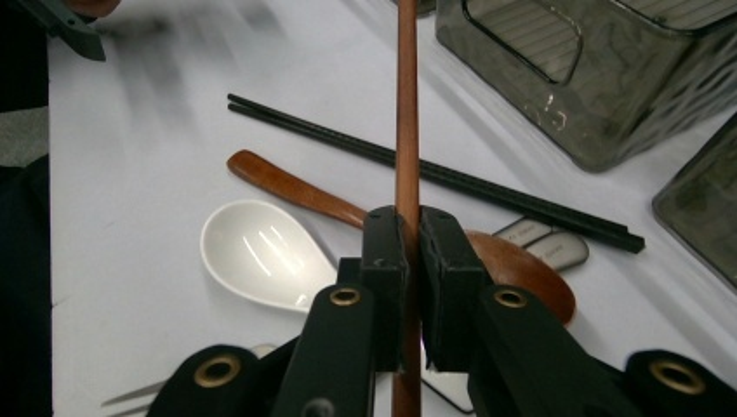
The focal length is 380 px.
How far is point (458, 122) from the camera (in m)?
0.219
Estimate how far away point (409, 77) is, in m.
0.132
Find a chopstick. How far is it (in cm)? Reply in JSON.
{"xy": [595, 228], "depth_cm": 16.4}
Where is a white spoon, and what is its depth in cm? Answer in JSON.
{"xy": [265, 258], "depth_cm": 16.9}
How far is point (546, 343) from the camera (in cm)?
5.7
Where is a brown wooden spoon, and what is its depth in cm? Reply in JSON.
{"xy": [515, 268], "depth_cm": 14.3}
